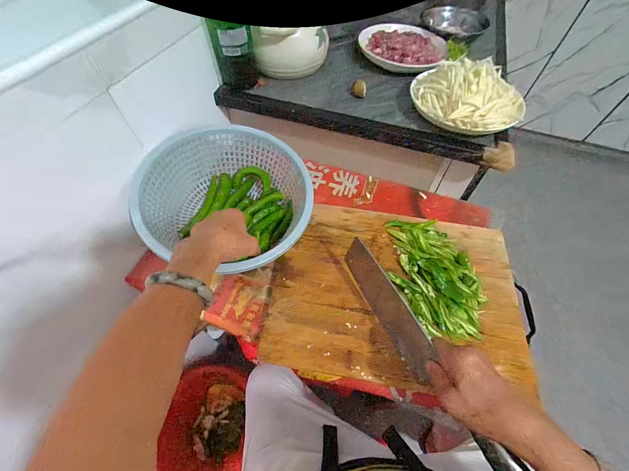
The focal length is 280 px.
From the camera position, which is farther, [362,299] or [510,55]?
[510,55]

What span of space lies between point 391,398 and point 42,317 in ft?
1.645

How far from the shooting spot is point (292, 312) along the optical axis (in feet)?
1.471

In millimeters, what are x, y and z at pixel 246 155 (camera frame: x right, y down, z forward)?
(-135, -159, 556)

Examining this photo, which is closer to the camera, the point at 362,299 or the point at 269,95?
the point at 362,299

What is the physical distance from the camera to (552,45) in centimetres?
123.4

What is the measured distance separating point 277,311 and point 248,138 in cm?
32.0

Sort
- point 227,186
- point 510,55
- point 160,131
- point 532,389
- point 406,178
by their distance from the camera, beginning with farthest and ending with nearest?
point 510,55 → point 406,178 → point 227,186 → point 160,131 → point 532,389

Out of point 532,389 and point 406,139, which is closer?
point 532,389

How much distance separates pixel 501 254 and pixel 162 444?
3.230ft

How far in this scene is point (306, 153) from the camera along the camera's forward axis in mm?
704

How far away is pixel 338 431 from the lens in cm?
49.6

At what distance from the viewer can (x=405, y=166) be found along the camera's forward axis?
631 millimetres

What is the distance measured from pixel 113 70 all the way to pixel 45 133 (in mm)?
116

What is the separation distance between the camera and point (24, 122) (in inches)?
11.98

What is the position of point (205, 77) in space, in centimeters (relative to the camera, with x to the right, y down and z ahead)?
(-20.4, -29.6, 52.6)

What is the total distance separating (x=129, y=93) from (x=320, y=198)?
366 mm

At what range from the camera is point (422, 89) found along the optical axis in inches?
19.77

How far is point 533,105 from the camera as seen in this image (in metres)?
1.568

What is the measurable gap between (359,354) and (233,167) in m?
0.419

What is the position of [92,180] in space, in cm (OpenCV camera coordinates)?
(-31.5, -7.8, 39.9)

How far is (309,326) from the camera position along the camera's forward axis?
1.429ft

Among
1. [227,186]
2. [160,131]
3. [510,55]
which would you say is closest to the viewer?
[160,131]
